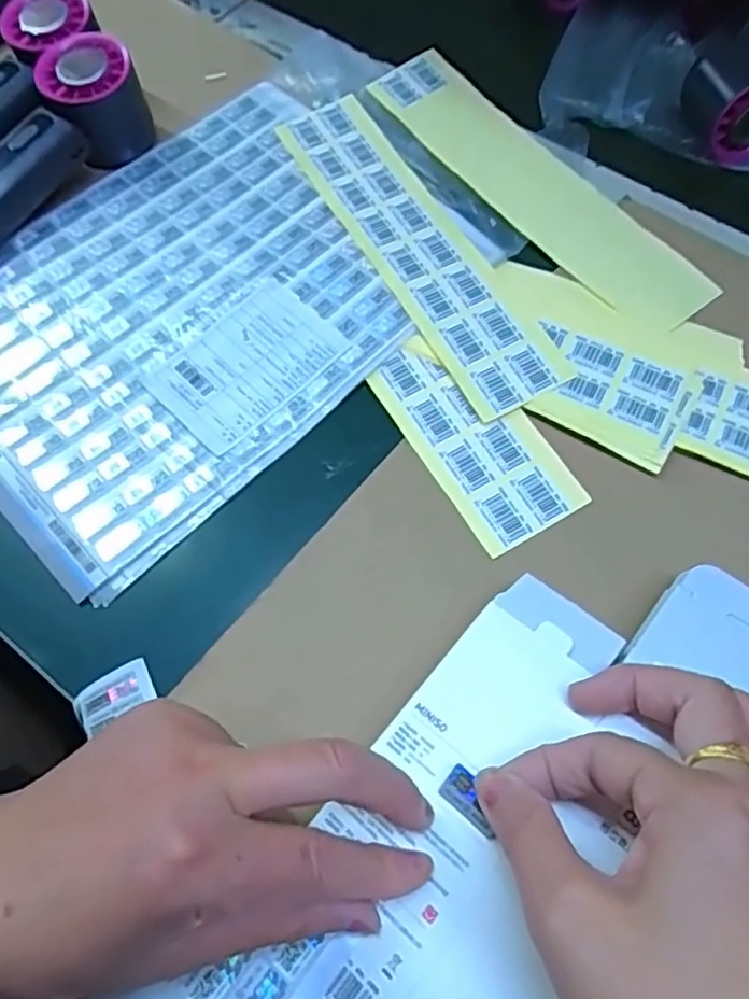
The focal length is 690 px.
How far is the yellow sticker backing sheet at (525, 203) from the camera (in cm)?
43.1
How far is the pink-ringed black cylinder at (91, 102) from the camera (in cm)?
43.4
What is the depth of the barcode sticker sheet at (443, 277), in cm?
41.8
